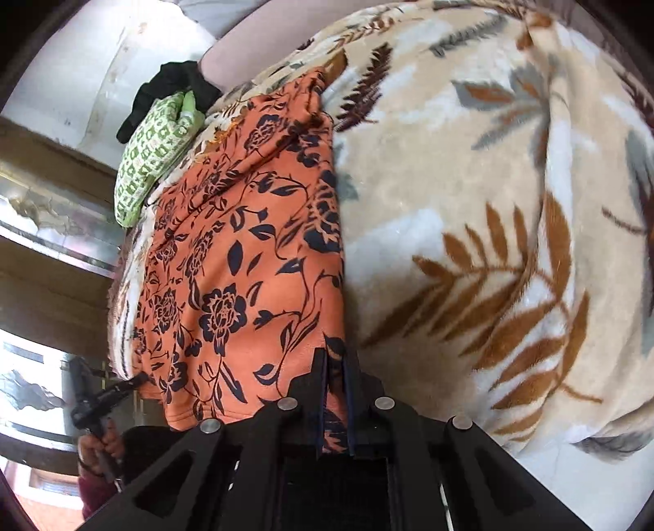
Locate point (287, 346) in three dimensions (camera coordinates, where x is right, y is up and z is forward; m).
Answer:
(-0.031, -0.042, 0.173)

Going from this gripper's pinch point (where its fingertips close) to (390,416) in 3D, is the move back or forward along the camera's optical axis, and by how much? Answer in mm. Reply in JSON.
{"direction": "back", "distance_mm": 60}

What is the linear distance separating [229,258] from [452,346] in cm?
21.4

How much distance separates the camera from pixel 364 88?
22.9cm

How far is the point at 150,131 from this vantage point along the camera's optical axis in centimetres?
47.7

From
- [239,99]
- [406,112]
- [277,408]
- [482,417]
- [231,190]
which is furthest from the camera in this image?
[239,99]

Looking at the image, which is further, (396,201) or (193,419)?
(193,419)

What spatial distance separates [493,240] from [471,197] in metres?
0.033

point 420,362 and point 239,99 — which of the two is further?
point 239,99

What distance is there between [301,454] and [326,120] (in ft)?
0.949

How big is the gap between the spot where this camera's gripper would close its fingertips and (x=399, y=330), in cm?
4.3

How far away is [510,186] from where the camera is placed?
11.8cm

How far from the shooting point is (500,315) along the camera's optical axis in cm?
11.2

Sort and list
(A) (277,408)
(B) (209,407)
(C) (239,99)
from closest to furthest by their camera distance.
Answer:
(A) (277,408) < (B) (209,407) < (C) (239,99)

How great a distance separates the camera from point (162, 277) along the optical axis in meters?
0.361

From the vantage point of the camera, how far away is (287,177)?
227mm

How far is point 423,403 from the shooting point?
12.3 centimetres

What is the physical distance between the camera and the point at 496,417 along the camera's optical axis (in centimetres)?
9.7

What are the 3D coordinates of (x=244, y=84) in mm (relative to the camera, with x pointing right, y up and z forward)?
(-230, 542, 474)

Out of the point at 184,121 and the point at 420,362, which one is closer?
the point at 420,362

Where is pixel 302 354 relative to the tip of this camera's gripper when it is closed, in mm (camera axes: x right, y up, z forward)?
(-20, -7, 32)

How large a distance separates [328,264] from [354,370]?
8.4cm

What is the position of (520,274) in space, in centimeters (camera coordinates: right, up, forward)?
(10.4, 0.7, 10.9)

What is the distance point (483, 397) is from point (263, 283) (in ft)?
0.585

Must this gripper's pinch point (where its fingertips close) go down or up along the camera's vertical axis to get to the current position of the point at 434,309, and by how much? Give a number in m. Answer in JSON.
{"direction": "up", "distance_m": 0.024}

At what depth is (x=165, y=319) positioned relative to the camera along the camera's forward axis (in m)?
0.307

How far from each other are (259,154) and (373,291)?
22.3 cm
